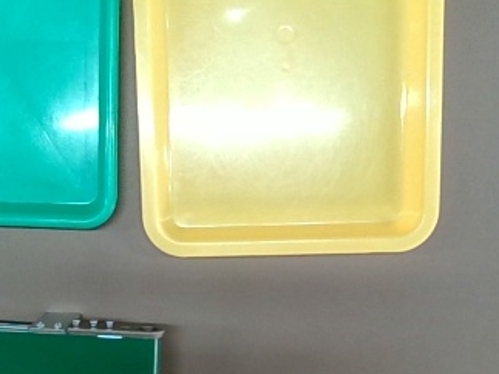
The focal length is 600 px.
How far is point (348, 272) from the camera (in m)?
0.565
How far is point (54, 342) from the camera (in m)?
0.512
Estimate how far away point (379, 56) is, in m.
0.539
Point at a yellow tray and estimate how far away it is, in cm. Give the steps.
Location: (289, 6)
Edge pixels: (138, 74), (441, 74)
Size in the image = 441 - 138 = 303 px
Real size: about 26.3 cm
Depth = focal length * real size / size in the image = 600 * 26.3 / 303 = 52.1 cm
